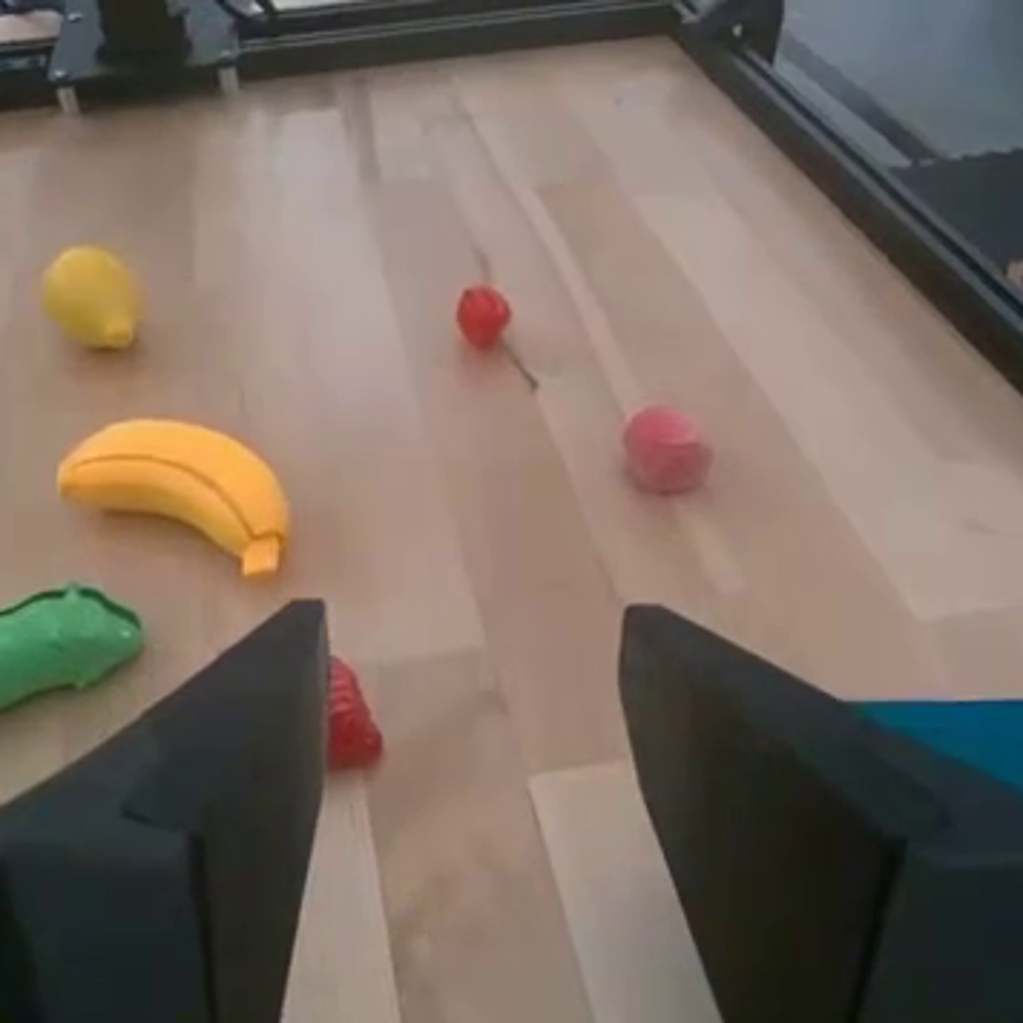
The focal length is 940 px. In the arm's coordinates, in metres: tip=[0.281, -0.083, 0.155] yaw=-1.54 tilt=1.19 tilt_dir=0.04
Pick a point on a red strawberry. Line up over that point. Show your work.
Red strawberry: pixel (354, 745)
Spot straight below the gripper: below the image
Offset right in the image ≈ -0.024 m
Offset up in the image ≈ 0.088 m
Image right, in the arm's axes = (cos(yaw), sin(yaw)) = (cos(-1.54), sin(-1.54)) = (0.031, -1.000)
Image up, in the arm's axes = (-sin(yaw), cos(yaw)) = (1.000, 0.031)
Move = offset right × image right + offset up × image up = -0.024 × (0.031, -1.000) + 0.088 × (1.000, 0.031) = (0.087, 0.027) m
Target = tip + move = (0.281, -0.083) + (0.087, 0.027) = (0.368, -0.056) m
Distance to move = √(0.087² + 0.027²) = 0.091 m
Lined up before the move (within 0.02 m)? 0.091 ≥ 0.02, so no
